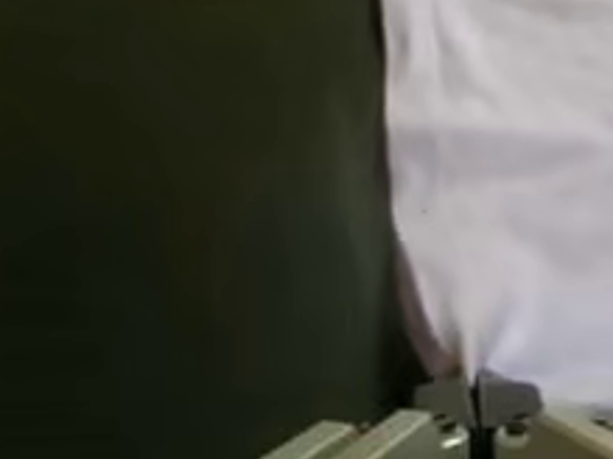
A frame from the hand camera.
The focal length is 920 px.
the surface at [124, 317] distance from the surface at [320, 292]: 0.06m
far object the surface at [502, 219] vs the surface at [236, 116]: The surface at [236, 116]
the surface at [502, 219] distance from the surface at [544, 300]: 0.04m
